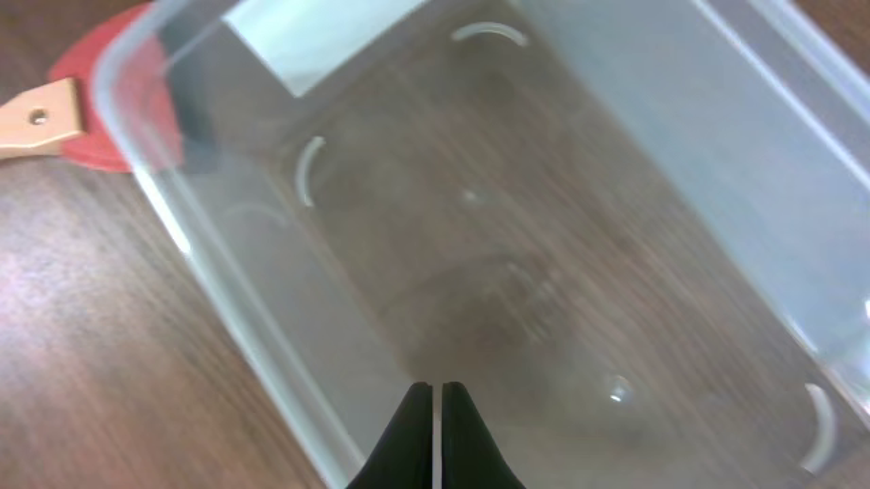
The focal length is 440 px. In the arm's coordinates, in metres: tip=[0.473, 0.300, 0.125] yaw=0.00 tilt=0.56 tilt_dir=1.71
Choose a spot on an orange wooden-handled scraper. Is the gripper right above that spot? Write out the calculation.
Orange wooden-handled scraper: at (49, 121)
Where the gripper would land: (453, 344)
Offset right in the picture ~ -0.228 m
Offset up in the picture ~ 0.119 m
Picture right, in the arm's axes = (cos(yaw), sin(yaw)) = (cos(0.00), sin(0.00)) = (1.000, 0.000)
Picture up, in the arm's axes = (-sin(yaw), cos(yaw)) = (0.000, 1.000)
Move = offset right * picture right + offset up * picture up = -0.228 * (1.000, 0.000) + 0.119 * (0.000, 1.000) = (-0.228, 0.119) m
New position = tip + move = (0.473, 0.300) + (-0.228, 0.119) = (0.245, 0.419) m
Length of the move = sqrt((-0.228)**2 + 0.119**2) = 0.257 m
Lined up (within 0.02 m)? 0.257 >= 0.02, so no
